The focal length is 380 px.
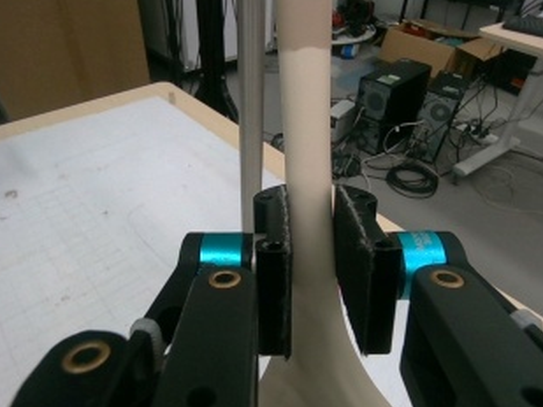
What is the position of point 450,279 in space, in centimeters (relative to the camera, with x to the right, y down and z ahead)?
(3.2, 1.4, 6.8)

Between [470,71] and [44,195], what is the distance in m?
2.503

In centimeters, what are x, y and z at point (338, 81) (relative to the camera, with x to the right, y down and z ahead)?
(44.7, -81.7, 255.3)

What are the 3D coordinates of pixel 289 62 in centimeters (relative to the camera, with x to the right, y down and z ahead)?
(0.4, -3.6, 9.7)

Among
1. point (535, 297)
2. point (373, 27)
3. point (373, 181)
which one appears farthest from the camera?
point (373, 27)

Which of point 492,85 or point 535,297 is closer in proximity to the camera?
point 535,297

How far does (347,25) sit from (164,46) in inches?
57.54

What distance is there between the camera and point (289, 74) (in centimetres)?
9.8

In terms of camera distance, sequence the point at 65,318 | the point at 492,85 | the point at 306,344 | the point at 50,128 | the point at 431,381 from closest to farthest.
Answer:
the point at 431,381
the point at 306,344
the point at 65,318
the point at 50,128
the point at 492,85

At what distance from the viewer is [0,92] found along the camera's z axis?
177.9 cm

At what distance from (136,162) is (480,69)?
2404 mm

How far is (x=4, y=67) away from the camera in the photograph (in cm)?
172.1

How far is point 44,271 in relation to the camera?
0.456 metres

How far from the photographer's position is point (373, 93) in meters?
1.723

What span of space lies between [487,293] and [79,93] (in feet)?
7.230

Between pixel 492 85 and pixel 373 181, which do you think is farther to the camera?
pixel 492 85

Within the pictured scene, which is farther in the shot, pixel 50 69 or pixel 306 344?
pixel 50 69

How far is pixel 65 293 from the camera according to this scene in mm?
432

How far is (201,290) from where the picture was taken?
64mm

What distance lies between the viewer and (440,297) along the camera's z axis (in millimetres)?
62

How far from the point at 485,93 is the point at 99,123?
2.518m

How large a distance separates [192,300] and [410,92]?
1.906m

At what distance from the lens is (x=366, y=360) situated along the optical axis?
38.5cm
